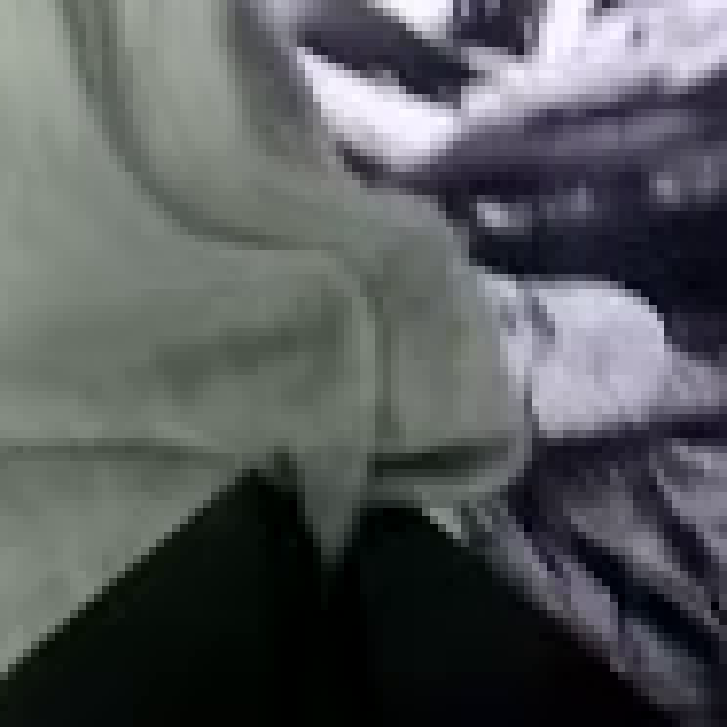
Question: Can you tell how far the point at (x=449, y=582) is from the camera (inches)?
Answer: 5.4 inches

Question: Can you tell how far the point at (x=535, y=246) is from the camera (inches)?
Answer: 8.4 inches

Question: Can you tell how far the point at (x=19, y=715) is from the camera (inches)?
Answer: 4.4 inches

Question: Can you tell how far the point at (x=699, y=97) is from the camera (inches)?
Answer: 8.0 inches

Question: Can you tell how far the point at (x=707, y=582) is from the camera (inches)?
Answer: 9.0 inches

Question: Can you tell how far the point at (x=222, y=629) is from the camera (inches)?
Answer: 5.0 inches

